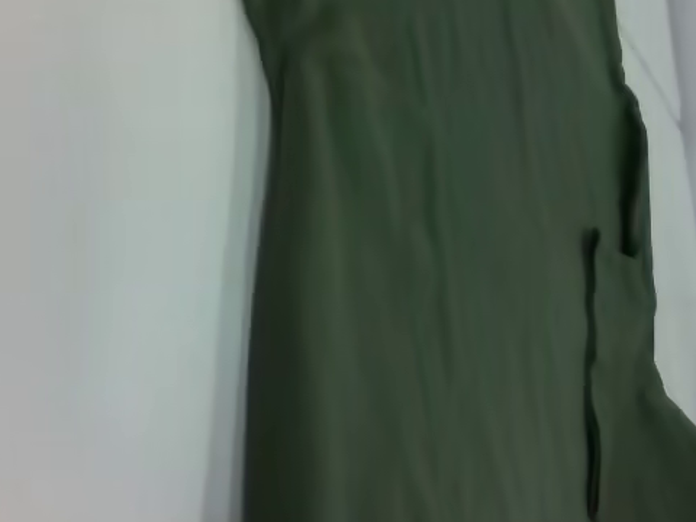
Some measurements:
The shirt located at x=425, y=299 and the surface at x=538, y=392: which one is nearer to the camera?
the shirt located at x=425, y=299
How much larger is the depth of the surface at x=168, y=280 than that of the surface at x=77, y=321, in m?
0.028 metres
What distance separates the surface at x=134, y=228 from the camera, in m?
0.206 metres
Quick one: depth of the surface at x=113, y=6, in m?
0.214 metres
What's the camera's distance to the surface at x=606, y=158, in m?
0.609 metres
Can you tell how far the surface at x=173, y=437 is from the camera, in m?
0.205 metres
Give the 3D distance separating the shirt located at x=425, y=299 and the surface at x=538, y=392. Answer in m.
0.125 metres
